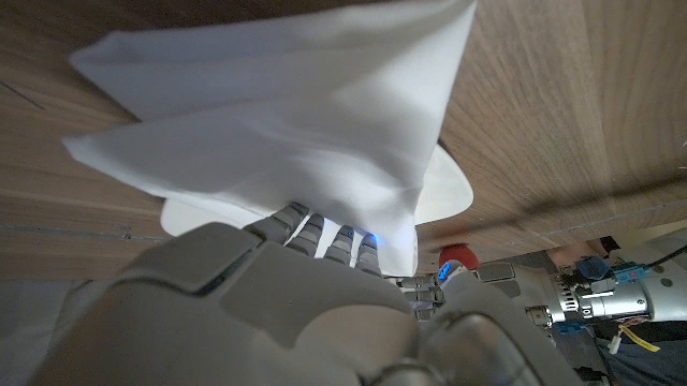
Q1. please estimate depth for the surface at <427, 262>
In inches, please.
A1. 18.0 inches

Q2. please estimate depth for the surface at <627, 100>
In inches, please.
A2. 5.5 inches

